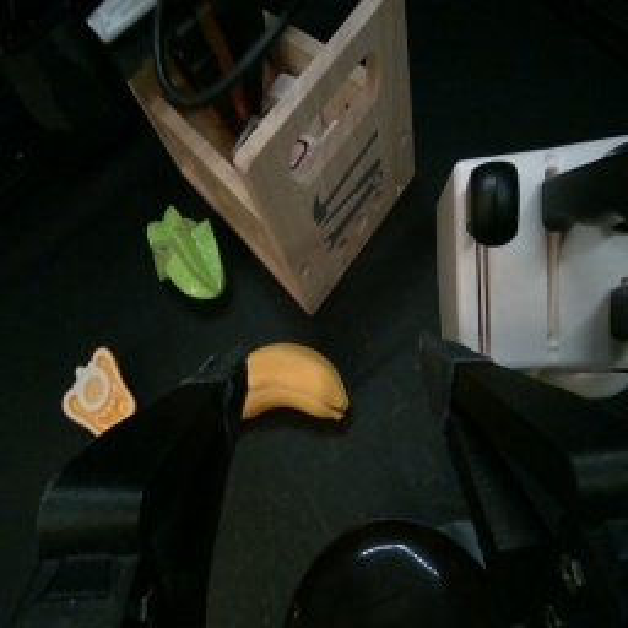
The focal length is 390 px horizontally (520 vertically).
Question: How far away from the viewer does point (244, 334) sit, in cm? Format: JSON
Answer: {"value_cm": 30.5}

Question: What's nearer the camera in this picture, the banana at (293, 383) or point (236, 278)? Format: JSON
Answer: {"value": "banana at (293, 383)"}

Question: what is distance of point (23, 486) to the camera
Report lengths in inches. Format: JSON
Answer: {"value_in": 12.1}

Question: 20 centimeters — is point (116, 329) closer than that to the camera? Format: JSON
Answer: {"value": false}

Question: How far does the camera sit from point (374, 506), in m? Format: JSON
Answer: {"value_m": 0.237}

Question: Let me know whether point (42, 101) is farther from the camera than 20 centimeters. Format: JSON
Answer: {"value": true}

